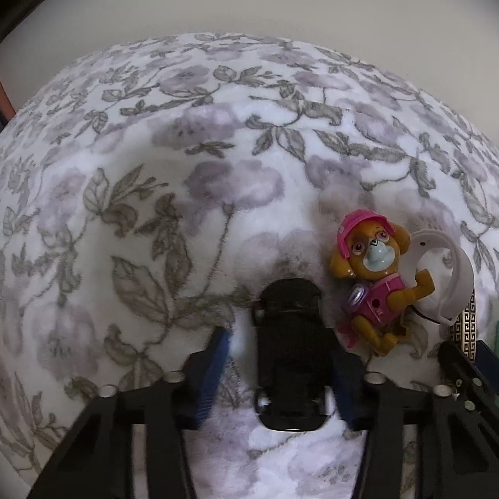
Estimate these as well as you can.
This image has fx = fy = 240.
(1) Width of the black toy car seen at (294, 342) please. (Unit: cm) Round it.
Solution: Roughly 3 cm
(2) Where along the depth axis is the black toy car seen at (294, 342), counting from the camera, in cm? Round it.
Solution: Roughly 10 cm
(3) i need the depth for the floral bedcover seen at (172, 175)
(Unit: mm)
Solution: Roughly 148 mm
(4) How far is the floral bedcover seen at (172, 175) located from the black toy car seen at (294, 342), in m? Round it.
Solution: Roughly 0.14 m
